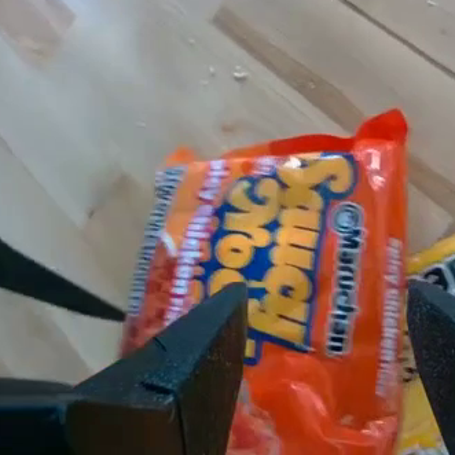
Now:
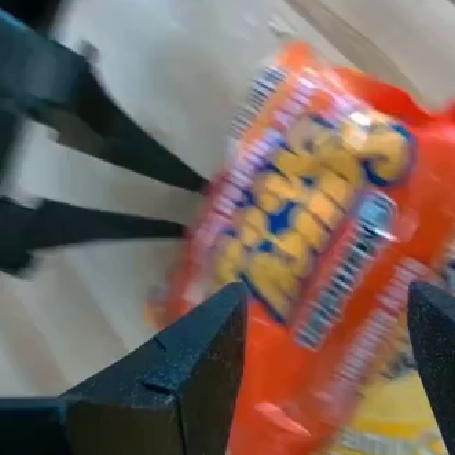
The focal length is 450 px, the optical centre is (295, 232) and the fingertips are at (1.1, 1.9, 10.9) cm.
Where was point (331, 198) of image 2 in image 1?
[299, 227]
